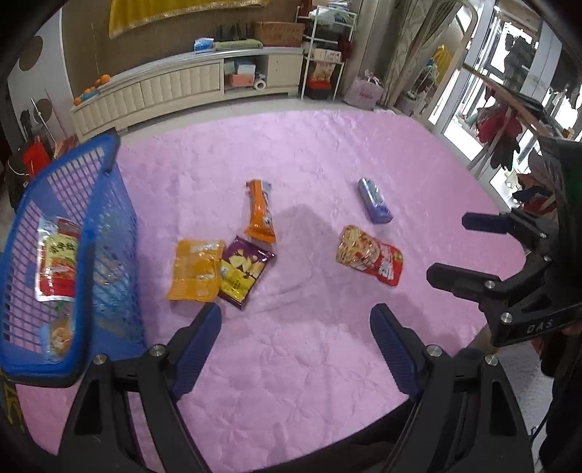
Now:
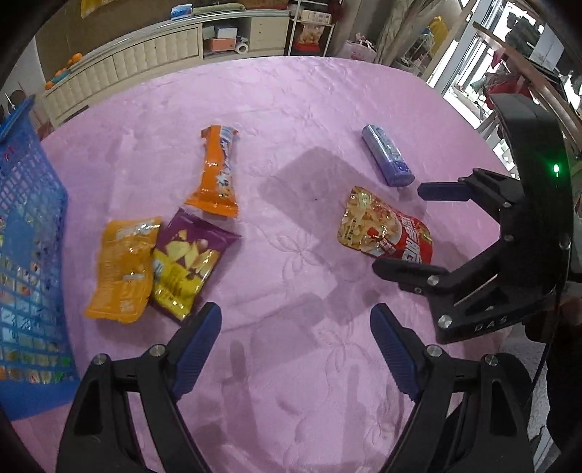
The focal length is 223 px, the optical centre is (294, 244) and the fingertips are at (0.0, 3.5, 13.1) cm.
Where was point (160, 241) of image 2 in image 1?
[225, 255]
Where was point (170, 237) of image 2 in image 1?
[231, 253]
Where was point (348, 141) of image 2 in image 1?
[347, 191]
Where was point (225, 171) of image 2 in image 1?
[267, 214]
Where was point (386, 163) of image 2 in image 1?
[372, 207]
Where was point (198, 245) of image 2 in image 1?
[251, 258]
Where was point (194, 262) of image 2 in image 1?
[248, 268]
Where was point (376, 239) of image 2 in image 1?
[361, 259]
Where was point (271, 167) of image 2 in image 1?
[294, 211]
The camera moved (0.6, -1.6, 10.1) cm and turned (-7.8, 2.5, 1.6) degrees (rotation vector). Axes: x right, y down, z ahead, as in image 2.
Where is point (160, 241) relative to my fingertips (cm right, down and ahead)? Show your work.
Match in image 1: (225, 255)
Lens distortion: too large to triangulate
Depth by eye: about 13.5 cm
Right of the camera: about -9.3 cm
Down from the camera: about -0.2 cm
Offset = (right, down, depth) - fingertips = (-9.3, -0.2, 13.5) - (0.0, 3.5, 13.1) = (-9.3, -3.7, 0.4) cm
Between the fingers? no
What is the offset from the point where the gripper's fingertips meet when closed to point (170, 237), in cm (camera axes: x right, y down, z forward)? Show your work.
Match in image 1: (231, 253)
Lens distortion: too large to triangulate
Depth by eye: about 13.8 cm
Right of the camera: about -8.7 cm
Down from the camera: about -0.4 cm
Offset = (right, down, depth) - fingertips = (-8.7, -0.4, 13.8) - (0.0, 3.5, 13.1) = (-8.7, -3.9, 0.7) cm
Between the fingers? no
